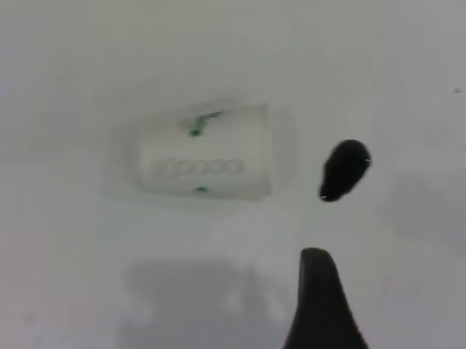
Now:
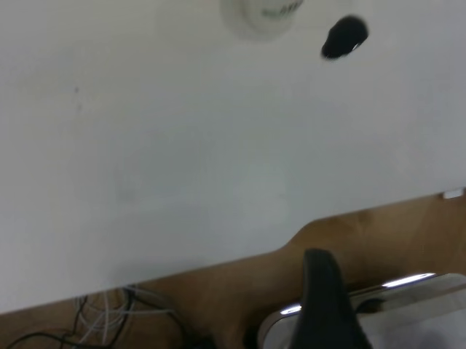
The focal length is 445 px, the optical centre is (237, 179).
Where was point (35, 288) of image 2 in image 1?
out of view
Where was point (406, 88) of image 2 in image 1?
[436, 224]
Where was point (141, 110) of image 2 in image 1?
[127, 320]
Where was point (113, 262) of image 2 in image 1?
out of view
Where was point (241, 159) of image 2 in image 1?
out of view
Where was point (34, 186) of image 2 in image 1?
out of view
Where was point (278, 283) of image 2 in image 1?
out of view
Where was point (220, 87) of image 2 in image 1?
[217, 269]
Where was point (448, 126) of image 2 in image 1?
out of view
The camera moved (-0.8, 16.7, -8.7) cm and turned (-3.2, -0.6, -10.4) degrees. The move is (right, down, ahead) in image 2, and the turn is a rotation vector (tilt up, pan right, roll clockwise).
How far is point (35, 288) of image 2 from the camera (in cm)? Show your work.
In image 1: out of view, so can't triangulate
Estimated depth ≈ 47.2 cm
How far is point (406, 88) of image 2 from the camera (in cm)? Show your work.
In image 1: (436, 224)
Lens distortion: small
Without the rotation = (436, 224) rotated by (3.2, 0.6, 10.4) degrees = (431, 235)
Disparity in y = 235 − 88 = 147 px
Pixels from centre = 235 − 179 = 56 px
Depth = (focal length × move down − pixels from centre × move ahead) ÷ disparity = (445 × 16.7 − 56 × (-8.7)) ÷ 147 = (7431.5 − (-487.2)) ÷ 147 = 7918.7 ÷ 147 = 53.9 cm
